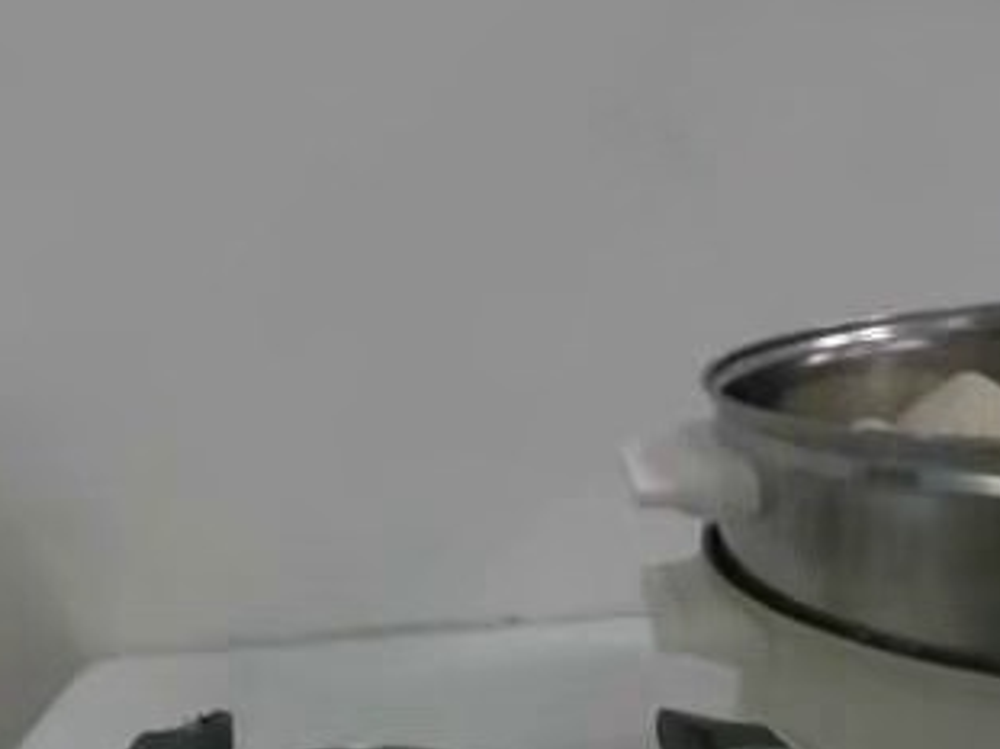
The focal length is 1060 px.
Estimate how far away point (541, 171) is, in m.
0.682
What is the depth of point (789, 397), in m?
0.470
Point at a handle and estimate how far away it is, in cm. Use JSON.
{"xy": [686, 474], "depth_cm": 39.5}
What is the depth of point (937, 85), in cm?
65.5
